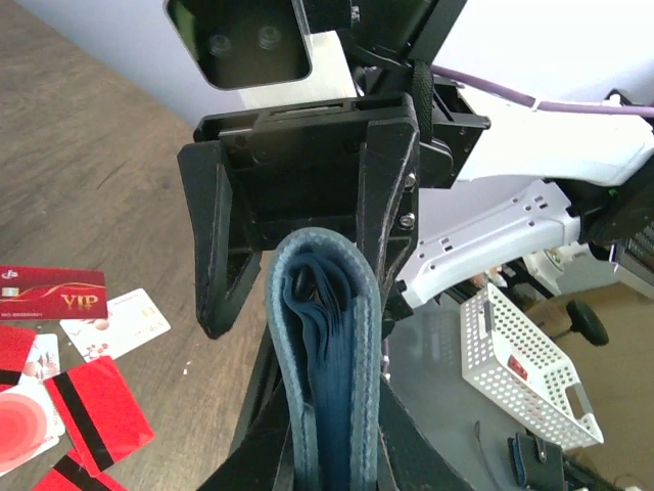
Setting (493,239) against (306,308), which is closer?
(306,308)

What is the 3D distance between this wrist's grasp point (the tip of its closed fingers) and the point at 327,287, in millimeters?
37

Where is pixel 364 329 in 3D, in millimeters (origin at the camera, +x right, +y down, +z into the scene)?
(5, 13, 66)

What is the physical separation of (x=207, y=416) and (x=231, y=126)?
305mm

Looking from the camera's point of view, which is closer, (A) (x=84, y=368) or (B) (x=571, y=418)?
(A) (x=84, y=368)

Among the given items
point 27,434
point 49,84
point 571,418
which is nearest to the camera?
point 27,434

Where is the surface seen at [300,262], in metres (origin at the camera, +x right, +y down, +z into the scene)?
(-0.005, 0.002, 0.073)

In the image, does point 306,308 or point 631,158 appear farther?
point 631,158

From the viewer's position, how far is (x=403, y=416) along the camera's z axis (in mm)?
68

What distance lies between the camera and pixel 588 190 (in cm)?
38.1

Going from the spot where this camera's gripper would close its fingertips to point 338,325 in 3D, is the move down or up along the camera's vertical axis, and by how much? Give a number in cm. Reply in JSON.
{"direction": "up", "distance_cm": 2.2}

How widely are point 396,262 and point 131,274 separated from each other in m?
0.349

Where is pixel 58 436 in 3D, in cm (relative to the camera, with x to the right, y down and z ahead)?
(-20.7, 14.2, 30.1)

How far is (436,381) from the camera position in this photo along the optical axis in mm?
658

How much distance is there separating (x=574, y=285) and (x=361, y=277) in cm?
336.1

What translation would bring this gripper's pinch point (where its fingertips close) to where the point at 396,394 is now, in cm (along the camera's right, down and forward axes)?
(9.4, 17.5, 48.2)

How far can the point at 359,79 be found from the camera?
0.804 feet

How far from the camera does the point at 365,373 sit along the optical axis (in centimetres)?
6.3

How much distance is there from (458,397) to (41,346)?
591 millimetres

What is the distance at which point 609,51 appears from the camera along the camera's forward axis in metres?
0.598

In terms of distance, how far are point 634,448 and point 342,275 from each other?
2.732 metres

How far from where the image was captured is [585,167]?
33.1cm

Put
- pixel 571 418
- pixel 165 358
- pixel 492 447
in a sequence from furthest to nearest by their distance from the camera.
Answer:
pixel 571 418 > pixel 492 447 > pixel 165 358

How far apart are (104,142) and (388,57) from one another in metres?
0.434

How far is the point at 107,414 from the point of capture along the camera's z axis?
330 mm

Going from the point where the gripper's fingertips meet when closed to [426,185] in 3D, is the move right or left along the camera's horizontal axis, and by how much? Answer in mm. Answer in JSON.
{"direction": "right", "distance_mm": 66}

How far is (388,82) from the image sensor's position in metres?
0.253
